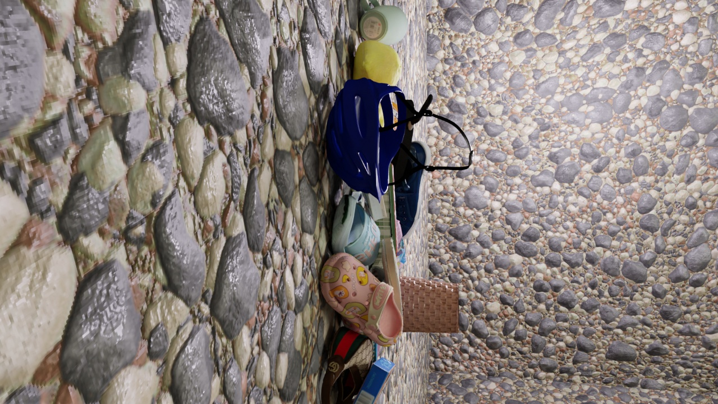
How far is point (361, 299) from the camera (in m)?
0.80
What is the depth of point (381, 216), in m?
1.03
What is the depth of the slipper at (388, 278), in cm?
98.0
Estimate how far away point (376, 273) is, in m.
1.15
